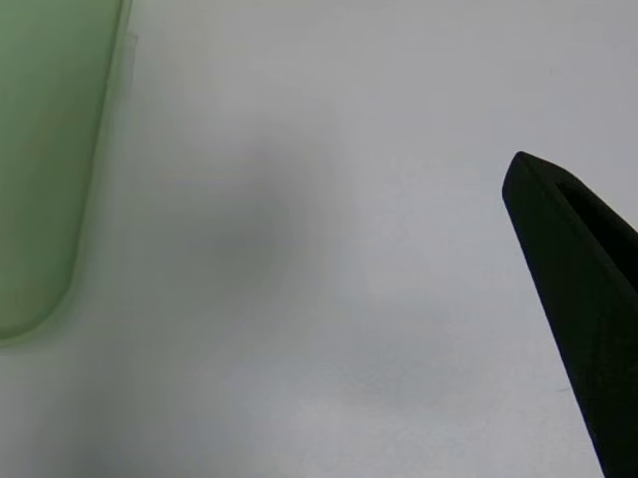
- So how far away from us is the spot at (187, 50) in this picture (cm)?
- around 28.1 centimetres
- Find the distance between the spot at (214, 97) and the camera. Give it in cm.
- around 28.0 centimetres
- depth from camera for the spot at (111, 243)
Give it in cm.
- around 26.5 centimetres
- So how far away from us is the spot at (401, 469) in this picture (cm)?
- around 26.7 centimetres
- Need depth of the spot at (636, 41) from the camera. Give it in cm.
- around 30.6 centimetres
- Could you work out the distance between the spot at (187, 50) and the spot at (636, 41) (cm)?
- around 18.9 centimetres
